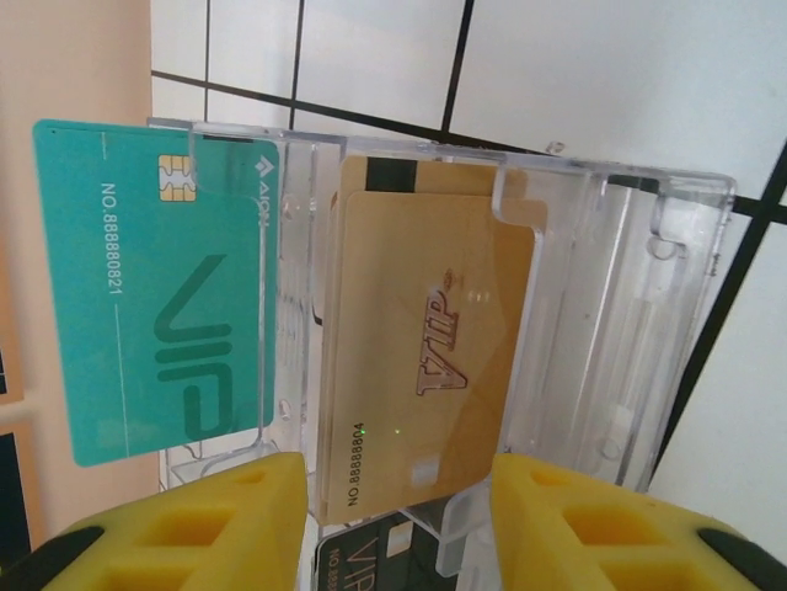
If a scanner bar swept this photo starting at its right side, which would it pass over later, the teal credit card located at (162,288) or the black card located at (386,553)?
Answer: the teal credit card
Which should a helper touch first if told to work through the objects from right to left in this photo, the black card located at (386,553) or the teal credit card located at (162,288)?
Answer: the black card
